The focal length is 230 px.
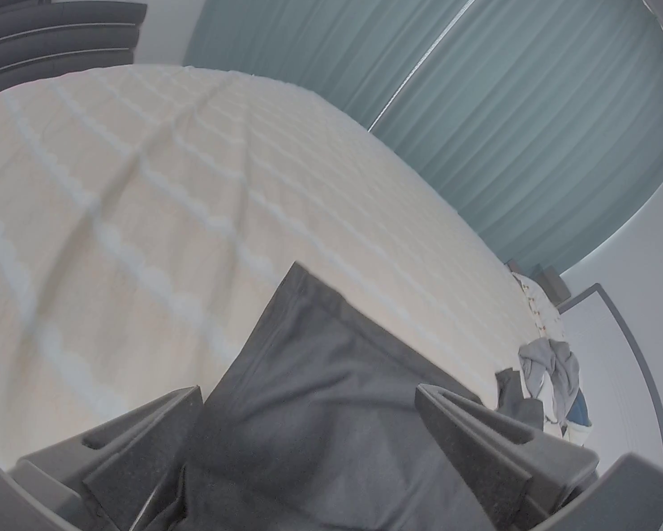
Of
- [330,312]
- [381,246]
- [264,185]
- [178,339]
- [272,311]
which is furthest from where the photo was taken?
[381,246]

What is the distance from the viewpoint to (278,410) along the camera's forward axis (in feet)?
0.420

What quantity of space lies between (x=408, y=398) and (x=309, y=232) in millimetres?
200

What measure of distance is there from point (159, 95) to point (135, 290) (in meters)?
0.364

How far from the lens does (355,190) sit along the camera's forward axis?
42.8 cm

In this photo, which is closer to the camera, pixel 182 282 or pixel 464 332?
pixel 182 282

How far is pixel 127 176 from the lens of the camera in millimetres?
158

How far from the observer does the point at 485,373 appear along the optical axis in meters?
0.330

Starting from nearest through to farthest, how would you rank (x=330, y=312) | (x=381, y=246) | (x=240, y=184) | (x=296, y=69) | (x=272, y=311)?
(x=272, y=311), (x=330, y=312), (x=240, y=184), (x=381, y=246), (x=296, y=69)

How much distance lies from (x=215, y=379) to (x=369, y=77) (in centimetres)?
160.4

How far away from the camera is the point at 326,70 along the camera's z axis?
1200mm

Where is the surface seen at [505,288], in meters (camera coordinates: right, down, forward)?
(0.730, 0.085, 0.849)

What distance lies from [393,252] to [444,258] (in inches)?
8.66

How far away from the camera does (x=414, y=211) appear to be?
0.588m

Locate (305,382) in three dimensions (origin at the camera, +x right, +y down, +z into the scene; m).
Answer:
(-0.017, 0.080, 0.147)

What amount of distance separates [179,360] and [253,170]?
0.801 feet

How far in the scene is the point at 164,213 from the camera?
16.5 centimetres

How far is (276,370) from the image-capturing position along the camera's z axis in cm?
14.2

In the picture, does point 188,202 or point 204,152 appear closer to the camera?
point 188,202

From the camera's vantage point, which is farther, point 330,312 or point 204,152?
point 204,152

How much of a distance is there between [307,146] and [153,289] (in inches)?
16.22

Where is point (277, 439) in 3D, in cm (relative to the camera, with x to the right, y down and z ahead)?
(-3.0, 10.6, 11.6)

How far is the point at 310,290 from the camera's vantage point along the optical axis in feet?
0.638
